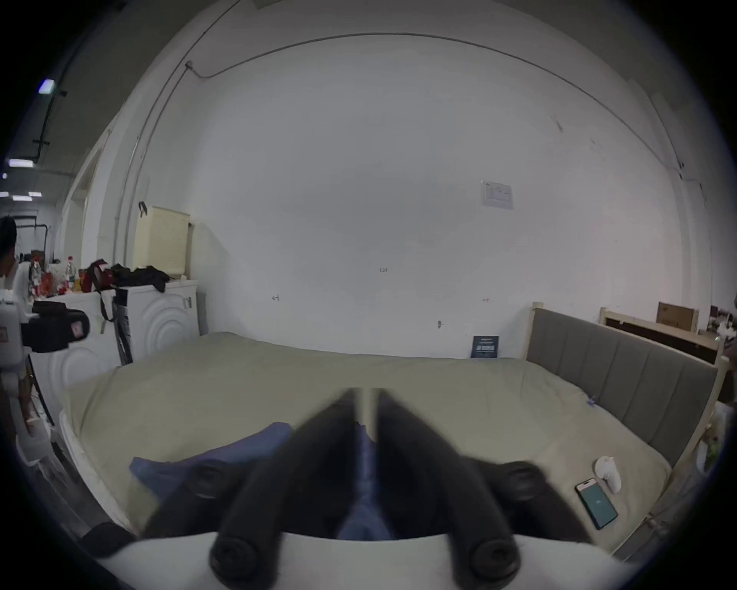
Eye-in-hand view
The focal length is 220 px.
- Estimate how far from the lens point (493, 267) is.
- 1.14 metres
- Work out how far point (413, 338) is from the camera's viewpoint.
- 1.21 metres
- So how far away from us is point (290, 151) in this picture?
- 1.16 metres
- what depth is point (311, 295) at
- 1.23 metres
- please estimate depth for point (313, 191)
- 1.18 metres
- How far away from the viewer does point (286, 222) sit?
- 1.21 metres
